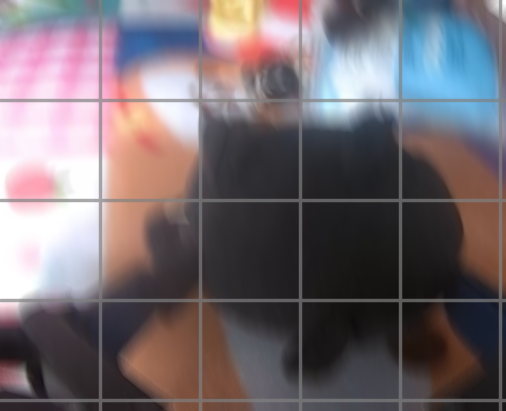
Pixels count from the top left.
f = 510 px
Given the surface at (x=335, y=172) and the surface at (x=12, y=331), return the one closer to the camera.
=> surface at (x=12, y=331)
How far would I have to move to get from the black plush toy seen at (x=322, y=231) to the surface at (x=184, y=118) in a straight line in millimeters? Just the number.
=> 186
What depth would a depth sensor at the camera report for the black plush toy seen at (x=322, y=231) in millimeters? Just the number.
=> 113
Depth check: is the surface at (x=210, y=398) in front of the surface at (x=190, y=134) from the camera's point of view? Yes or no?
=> Yes.
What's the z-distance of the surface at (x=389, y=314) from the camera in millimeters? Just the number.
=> 117
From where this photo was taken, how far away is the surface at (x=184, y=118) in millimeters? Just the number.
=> 283
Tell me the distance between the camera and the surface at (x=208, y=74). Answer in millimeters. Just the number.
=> 328
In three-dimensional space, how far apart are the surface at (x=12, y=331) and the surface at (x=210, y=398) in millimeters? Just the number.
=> 77
